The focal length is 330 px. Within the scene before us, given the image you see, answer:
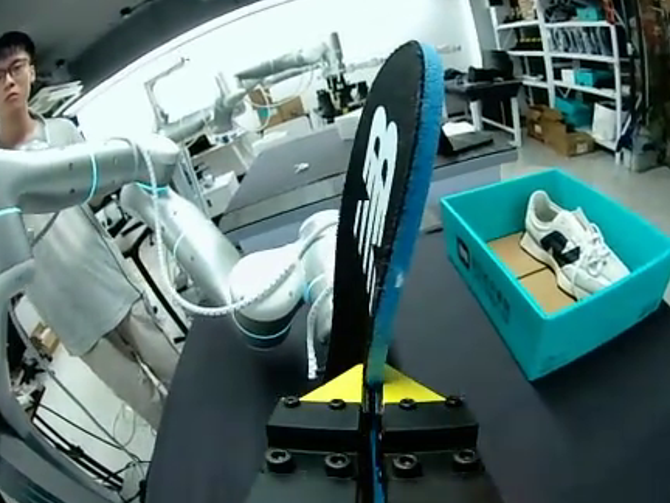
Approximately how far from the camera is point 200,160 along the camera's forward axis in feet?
13.66

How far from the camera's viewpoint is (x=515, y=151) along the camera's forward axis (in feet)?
3.82

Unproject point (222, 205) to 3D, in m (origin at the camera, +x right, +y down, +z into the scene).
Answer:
(-0.961, -0.381, 2.637)

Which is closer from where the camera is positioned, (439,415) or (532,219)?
(439,415)

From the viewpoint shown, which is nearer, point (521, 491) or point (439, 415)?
point (439, 415)

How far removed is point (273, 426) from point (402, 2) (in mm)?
4992

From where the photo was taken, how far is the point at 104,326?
2.686 ft

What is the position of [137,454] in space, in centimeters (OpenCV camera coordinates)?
(-111.2, 107.8, 127.0)

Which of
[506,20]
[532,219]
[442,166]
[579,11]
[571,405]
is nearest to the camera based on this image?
[571,405]

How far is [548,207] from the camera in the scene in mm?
543

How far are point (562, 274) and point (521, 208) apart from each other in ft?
0.66

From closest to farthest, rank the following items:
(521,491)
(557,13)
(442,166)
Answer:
(521,491) → (442,166) → (557,13)

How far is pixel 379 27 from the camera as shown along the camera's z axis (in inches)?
146.11

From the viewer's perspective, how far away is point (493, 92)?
2.80 metres

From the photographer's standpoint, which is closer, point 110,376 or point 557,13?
point 110,376

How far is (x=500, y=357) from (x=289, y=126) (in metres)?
4.27

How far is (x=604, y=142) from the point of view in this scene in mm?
2290

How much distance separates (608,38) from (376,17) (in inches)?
119.46

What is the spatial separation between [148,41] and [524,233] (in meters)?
5.43

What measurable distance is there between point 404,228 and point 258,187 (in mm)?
1626

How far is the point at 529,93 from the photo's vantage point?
349.9 cm

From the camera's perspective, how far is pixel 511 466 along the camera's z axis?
0.29 meters

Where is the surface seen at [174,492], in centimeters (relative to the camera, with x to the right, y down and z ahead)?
(-28.2, 39.4, 38.1)
